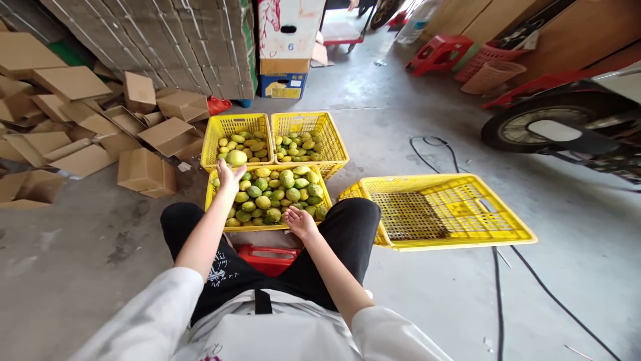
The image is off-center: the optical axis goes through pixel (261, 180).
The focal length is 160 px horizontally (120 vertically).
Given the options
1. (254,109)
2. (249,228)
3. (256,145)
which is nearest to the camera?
(249,228)

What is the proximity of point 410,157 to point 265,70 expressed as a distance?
124.8 cm

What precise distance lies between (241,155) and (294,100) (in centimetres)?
123.4

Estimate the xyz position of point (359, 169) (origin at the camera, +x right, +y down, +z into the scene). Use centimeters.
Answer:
(60.4, -9.2, 96.2)

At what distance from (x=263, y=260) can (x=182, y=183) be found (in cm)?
74.4

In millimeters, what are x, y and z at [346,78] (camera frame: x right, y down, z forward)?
(804, -1291, 1488)

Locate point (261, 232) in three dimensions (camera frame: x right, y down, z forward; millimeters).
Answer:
(-3, 347, 789)

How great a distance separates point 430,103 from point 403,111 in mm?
316

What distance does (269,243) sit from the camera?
0.764m

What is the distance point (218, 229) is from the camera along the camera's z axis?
34.0 cm

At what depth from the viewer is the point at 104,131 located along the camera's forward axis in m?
1.054

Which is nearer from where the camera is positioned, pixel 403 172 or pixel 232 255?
pixel 232 255

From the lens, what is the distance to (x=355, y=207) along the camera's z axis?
39.2 centimetres

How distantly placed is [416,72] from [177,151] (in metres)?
2.393

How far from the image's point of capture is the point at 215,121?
93.8 centimetres

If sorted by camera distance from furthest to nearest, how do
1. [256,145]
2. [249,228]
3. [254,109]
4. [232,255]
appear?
[254,109]
[256,145]
[249,228]
[232,255]

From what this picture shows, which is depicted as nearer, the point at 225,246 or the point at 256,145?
the point at 225,246

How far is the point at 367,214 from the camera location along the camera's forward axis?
0.382 metres

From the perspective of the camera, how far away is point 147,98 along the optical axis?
0.932 meters

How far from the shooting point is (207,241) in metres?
0.316

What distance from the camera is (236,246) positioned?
0.794 metres

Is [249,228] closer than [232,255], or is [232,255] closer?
[232,255]

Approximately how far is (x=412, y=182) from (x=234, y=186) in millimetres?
837
